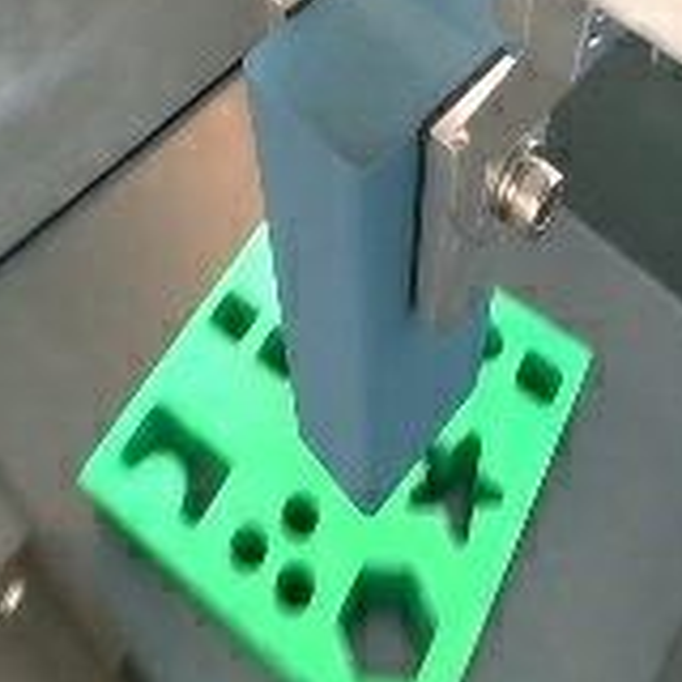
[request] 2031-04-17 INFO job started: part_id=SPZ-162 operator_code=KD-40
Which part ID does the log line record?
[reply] SPZ-162
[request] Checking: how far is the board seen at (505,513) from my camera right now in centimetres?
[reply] 38.0
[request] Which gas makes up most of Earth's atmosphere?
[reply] Nitrogen makes up most of Earth's atmosphere.
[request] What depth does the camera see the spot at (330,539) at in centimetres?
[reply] 37.4
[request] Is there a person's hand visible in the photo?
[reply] No, there is no hand in view.
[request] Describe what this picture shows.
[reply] A blue rectangular block is held by a metal gripper piece with a bolt, above a bright green board with cut-out shapes such as a star, a hexagon and circles, on a grey surface.
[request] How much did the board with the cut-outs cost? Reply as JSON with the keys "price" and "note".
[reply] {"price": null, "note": "The photo does not show what the board cost."}
